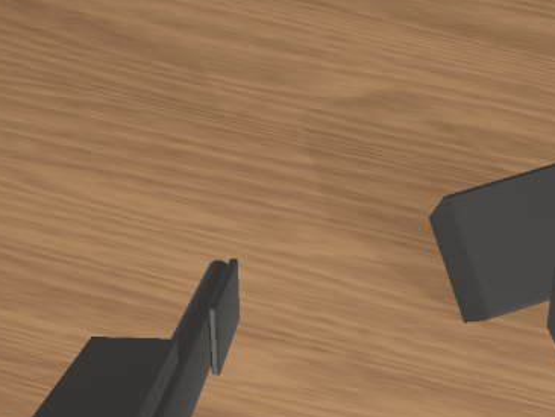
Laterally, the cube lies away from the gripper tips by four centimetres to the right.
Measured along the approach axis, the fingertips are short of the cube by five centimetres.
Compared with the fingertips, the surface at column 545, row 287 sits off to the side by five centimetres to the right.
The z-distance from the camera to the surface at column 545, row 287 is twenty centimetres.
